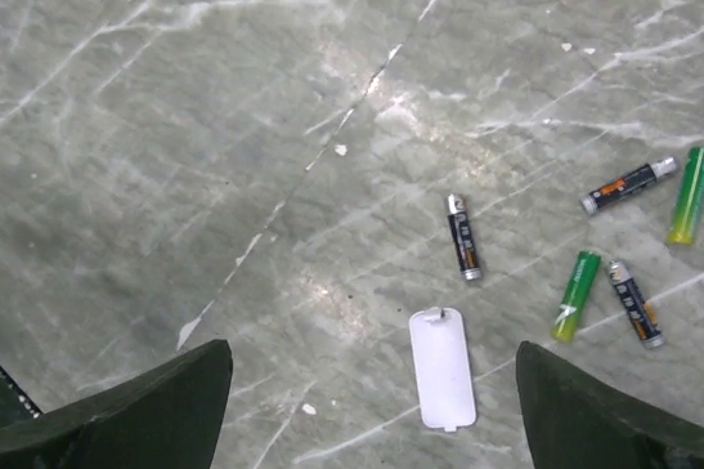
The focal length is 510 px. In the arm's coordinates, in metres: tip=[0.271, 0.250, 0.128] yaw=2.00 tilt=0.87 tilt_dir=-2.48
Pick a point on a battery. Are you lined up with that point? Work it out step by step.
Battery: at (646, 174)
Where the gripper would land, going straight down: (437, 320)
Gap right in the picture ≈ 0.095 m
Gap up in the picture ≈ 0.069 m
Picture right, in the arm's axes = (cos(yaw), sin(yaw)) = (cos(2.00), sin(2.00)) = (-0.416, 0.909)
Picture up, in the arm's axes = (-sin(yaw), cos(yaw)) = (-0.909, -0.416)
Move = gap right · picture right + gap up · picture up = 0.095 · (-0.416, 0.909) + 0.069 · (-0.909, -0.416) = (-0.102, 0.058) m
Target = tip + move = (0.271, 0.250) + (-0.102, 0.058) = (0.169, 0.308) m
Distance to move = √((-0.102)² + 0.058²) = 0.117 m
Lined up (within 0.02 m)? 0.117 ≥ 0.02, so no
